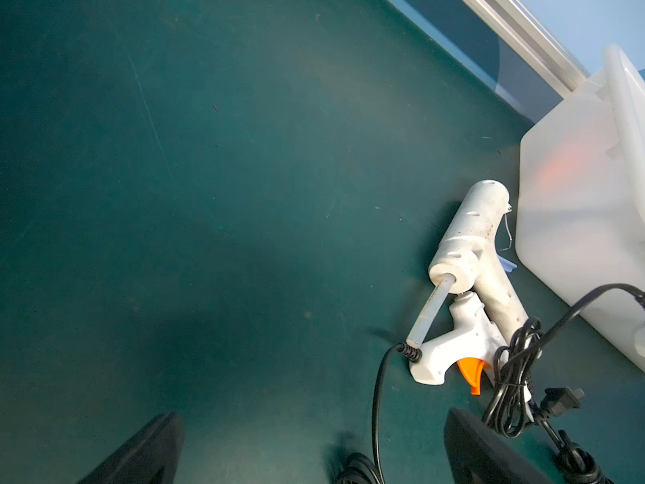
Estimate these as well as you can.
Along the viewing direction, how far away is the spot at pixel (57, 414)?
11.7 centimeters.
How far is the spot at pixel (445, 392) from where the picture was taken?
21.7 centimeters.
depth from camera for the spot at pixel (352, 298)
20.5 centimeters.
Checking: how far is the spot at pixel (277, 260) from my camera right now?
18.8 centimeters.
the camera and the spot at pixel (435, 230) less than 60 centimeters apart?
Yes.
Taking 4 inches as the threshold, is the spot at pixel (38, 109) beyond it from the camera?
Yes.
